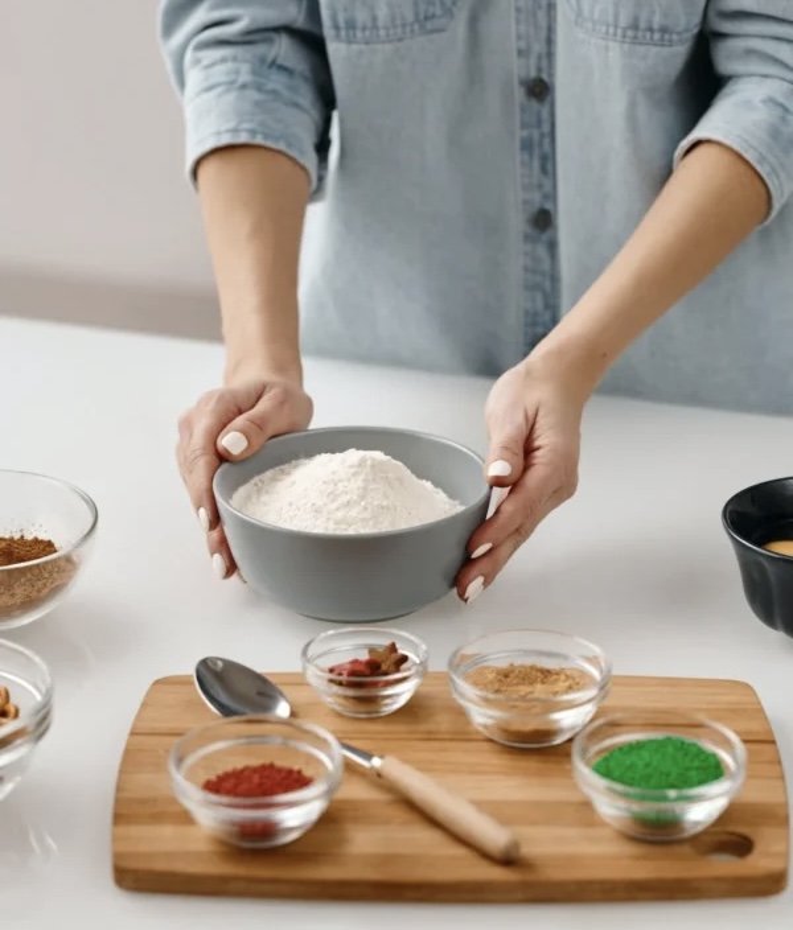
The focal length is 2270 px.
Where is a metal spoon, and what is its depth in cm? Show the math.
Position in the image: (394, 772)
Edge pixels: (196, 666), (518, 851)
Size in pixels = √((518 − 196)² + (851 − 666)²) = 371 px
True size ≈ 20.6 cm
Distance from the camera = focal length × true size ÷ size in pixels = 2270 × 20.6 ÷ 371 = 126.0 cm
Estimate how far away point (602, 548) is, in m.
1.590
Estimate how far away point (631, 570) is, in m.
1.559
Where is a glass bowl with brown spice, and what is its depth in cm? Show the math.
Position in the image: (529, 686)
Edge pixels: (450, 684), (608, 686)
Size in pixels = √((608 − 450)² + (686 − 684)²) = 158 px
True size ≈ 9.4 cm
Distance from the camera = focal length × true size ÷ size in pixels = 2270 × 9.4 ÷ 158 = 135.1 cm
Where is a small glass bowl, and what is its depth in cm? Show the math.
Position in the image: (254, 752)
Edge pixels: (171, 778), (340, 777)
Size in pixels = √((340 − 171)² + (778 − 777)²) = 169 px
True size ≈ 9.3 cm
Distance from the camera = focal length × true size ÷ size in pixels = 2270 × 9.3 ÷ 169 = 124.9 cm
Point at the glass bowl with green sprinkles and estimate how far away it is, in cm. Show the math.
Position in the image: (658, 772)
Edge pixels: (572, 766), (744, 777)
Size in pixels = √((744 − 572)² + (777 − 766)²) = 172 px
True size ≈ 9.4 cm
Distance from the camera = focal length × true size ÷ size in pixels = 2270 × 9.4 ÷ 172 = 124.1 cm
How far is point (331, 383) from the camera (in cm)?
189.9
